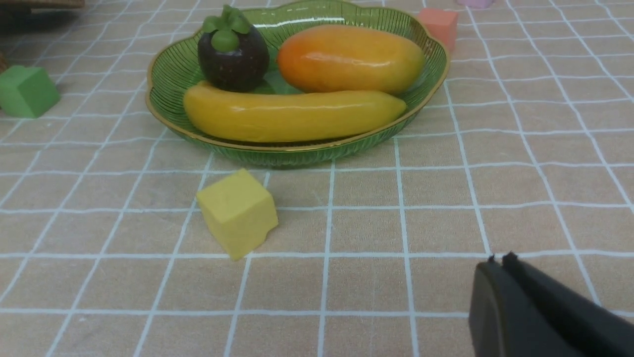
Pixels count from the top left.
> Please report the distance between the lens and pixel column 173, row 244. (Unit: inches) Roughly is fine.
Approximately 11 in.
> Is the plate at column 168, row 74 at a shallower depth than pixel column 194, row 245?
Nope.
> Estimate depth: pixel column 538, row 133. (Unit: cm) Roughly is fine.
Close to 34 cm.
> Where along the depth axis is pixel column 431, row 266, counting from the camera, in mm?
Its depth is about 263 mm.
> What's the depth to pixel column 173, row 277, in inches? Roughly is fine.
The camera is 11 in from pixel column 173, row 277.
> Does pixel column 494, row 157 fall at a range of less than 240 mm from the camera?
Nope.
